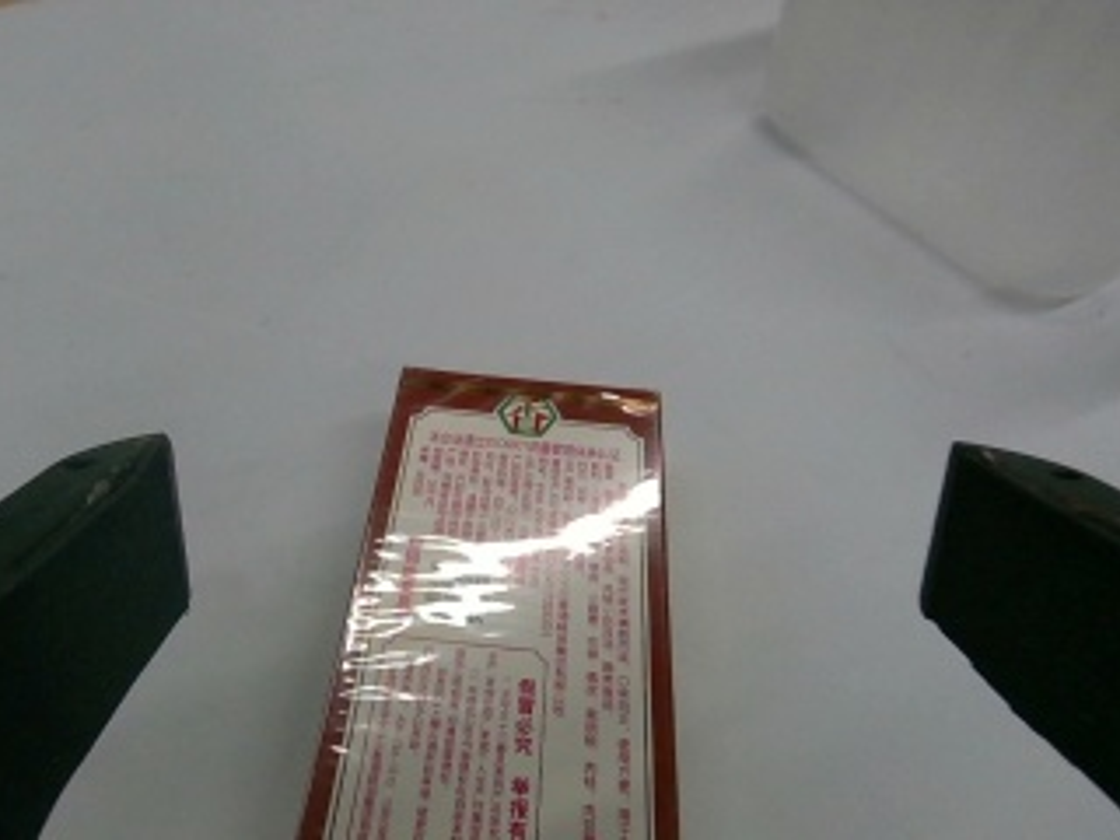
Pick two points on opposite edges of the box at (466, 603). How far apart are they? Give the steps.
Real size ≈ 5.8 cm
Edges: (351, 603), (666, 603)
Apparent size = 666 − 351 = 315 px
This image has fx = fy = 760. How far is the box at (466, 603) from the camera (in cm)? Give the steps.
Distance from the camera = focal length × real size / apparent size = 760 × 5.8 / 315 = 14.0 cm
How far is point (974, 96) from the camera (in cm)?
20.6
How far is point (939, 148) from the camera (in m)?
0.221
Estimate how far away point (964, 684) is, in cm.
15.8
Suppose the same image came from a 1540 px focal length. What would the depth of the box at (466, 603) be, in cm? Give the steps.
Distance from the camera = focal length × real size / apparent size = 1540 × 5.8 / 315 = 28.4 cm
